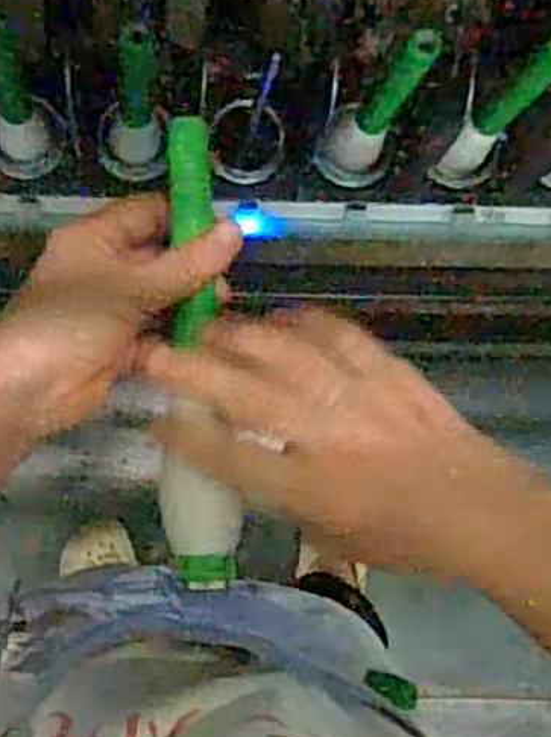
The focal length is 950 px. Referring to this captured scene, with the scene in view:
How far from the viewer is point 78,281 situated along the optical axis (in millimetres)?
367

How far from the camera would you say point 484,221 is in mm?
635

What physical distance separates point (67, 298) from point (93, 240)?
3.1 centimetres

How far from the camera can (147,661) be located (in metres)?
0.42

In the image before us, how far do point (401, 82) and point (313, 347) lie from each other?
9.70 inches

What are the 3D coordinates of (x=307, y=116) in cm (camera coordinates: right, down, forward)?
(1.7, -15.6, 61.2)

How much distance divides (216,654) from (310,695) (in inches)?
2.12

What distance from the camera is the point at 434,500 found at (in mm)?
385

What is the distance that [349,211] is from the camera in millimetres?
622

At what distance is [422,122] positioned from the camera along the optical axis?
617 mm

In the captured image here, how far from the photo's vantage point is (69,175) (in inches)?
23.58

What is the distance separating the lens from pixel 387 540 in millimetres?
394

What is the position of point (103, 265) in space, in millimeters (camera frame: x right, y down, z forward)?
(-69, -40, 372)

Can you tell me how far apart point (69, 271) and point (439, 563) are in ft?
0.62

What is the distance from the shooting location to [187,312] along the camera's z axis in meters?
0.41

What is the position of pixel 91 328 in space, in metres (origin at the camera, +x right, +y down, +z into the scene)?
(-0.074, -0.015, 0.375)
